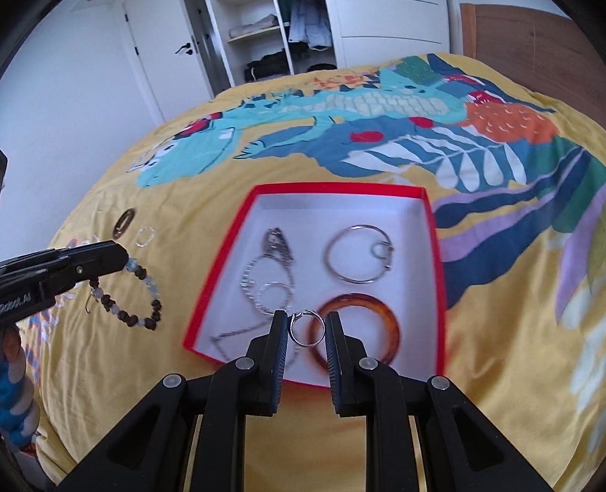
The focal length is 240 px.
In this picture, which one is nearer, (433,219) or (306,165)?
(433,219)

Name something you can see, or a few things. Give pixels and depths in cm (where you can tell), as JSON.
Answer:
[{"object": "small silver ring", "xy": [307, 328]}, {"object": "chain bracelet", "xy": [262, 288]}, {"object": "silver hoop", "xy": [357, 251]}, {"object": "dark pendant", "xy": [276, 241], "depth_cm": 26.5}, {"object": "amber bangle", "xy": [382, 307]}, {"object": "red box", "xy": [218, 264], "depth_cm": 22.6}]

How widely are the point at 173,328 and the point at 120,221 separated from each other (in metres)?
0.348

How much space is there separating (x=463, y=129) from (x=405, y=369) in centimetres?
47.4

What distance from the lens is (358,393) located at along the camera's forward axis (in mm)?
66

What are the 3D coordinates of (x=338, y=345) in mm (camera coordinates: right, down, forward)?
(14, 40, 89)

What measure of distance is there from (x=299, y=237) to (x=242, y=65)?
1676 mm

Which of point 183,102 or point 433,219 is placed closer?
point 433,219

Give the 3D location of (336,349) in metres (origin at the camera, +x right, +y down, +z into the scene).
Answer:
(0.013, 0.040, 0.086)

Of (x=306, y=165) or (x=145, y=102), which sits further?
(x=145, y=102)

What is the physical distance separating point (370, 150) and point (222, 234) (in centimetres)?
24.5

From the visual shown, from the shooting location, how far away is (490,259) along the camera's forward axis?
190 millimetres

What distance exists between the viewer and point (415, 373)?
0.489 feet

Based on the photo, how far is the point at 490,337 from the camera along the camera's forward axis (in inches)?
5.69

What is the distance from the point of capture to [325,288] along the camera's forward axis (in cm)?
22.2

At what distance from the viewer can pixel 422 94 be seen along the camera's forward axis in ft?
1.765

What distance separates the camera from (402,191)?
24.1cm

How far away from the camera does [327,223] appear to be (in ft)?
0.886
